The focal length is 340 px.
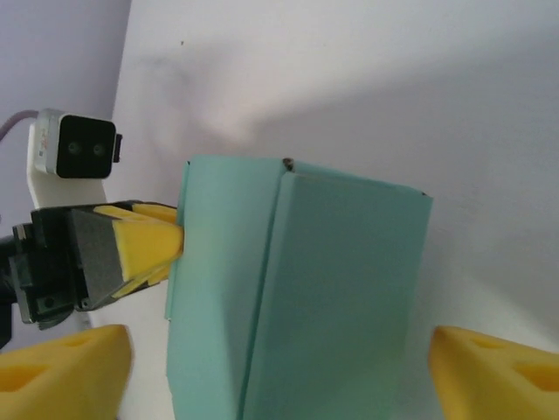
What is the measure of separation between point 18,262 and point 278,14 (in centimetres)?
21.3

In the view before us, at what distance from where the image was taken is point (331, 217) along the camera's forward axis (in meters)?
0.08

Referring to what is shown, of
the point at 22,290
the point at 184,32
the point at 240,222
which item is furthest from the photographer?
the point at 184,32

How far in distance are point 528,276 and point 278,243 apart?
77 millimetres

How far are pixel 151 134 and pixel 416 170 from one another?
1.094 feet

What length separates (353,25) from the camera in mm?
158

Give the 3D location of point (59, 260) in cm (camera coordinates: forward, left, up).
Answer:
(20.6, 13.5, -3.1)

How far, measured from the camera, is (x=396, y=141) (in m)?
0.14

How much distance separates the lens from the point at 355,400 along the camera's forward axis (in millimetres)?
95

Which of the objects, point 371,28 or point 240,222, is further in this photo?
point 371,28

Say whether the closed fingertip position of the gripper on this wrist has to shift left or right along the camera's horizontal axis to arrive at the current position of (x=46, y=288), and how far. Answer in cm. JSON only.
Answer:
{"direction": "left", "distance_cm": 14.3}

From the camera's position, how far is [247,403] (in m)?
0.08

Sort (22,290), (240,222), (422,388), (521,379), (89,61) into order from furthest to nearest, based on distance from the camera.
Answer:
(89,61)
(22,290)
(422,388)
(240,222)
(521,379)

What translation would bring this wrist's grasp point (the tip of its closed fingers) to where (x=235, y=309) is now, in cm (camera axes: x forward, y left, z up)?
(0.3, 1.4, 0.7)

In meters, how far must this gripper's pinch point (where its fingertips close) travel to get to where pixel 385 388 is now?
0.03

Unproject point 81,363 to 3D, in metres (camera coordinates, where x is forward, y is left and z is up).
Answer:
(0.070, 0.042, -0.032)

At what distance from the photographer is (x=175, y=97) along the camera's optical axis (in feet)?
1.09

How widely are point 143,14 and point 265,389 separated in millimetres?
499

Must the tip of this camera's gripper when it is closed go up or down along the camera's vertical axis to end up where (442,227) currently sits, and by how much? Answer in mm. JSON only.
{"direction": "up", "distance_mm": 29}

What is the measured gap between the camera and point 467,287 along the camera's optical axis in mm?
112

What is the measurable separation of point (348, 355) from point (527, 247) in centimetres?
6.2

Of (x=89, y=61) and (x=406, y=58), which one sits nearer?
(x=406, y=58)

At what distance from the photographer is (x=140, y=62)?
1.458 feet

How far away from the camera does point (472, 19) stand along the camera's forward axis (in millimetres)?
116

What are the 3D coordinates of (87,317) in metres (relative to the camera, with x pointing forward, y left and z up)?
(0.626, 0.358, -0.199)

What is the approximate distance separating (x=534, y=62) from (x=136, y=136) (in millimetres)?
429
